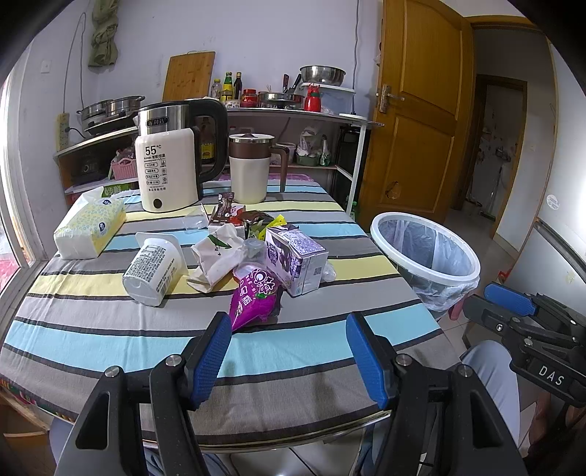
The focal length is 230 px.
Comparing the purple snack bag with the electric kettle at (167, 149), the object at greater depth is the electric kettle.
